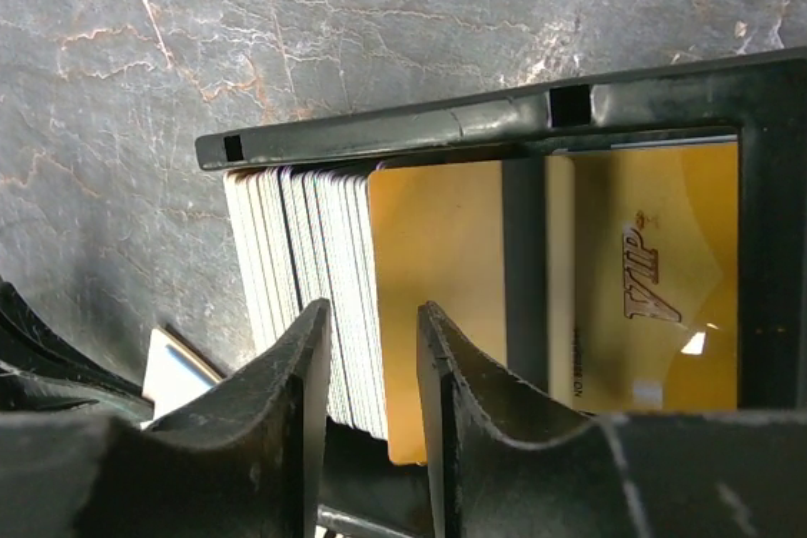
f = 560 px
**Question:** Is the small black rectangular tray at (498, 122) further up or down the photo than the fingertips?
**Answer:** up

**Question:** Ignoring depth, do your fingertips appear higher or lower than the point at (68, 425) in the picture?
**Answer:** higher

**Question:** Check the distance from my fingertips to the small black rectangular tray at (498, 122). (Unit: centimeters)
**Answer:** 6.4 cm

